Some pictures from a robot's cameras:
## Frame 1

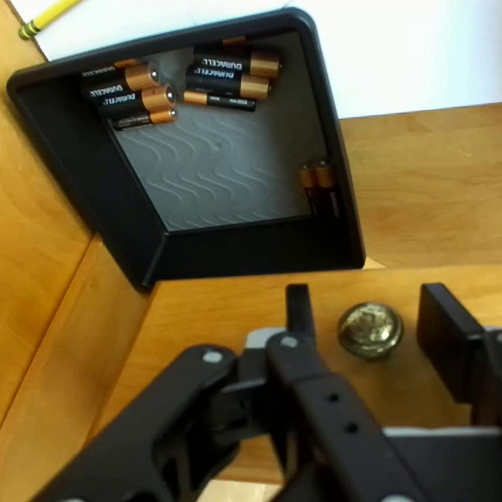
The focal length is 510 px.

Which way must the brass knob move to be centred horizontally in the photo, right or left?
Left.
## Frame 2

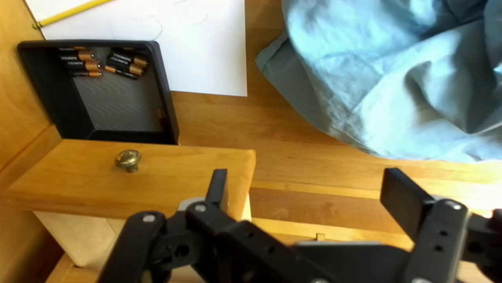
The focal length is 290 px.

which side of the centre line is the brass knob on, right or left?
Left.
